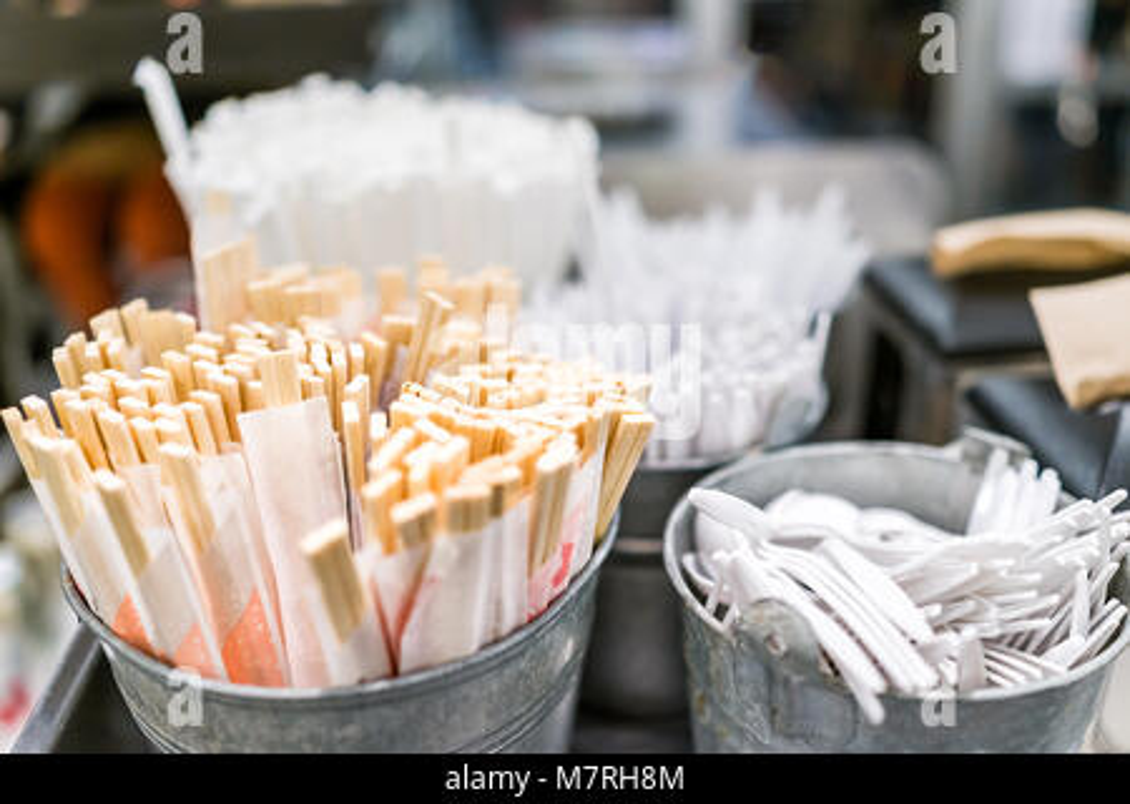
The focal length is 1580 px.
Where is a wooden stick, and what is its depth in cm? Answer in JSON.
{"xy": [621, 463], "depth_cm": 52.4}
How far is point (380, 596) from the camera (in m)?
0.477
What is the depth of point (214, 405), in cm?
50.8
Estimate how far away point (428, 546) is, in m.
0.465
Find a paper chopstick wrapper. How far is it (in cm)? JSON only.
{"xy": [295, 511], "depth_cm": 50.4}
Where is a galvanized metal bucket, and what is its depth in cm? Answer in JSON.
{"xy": [390, 707], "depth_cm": 47.6}
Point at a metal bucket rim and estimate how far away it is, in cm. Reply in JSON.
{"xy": [352, 689], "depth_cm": 46.8}
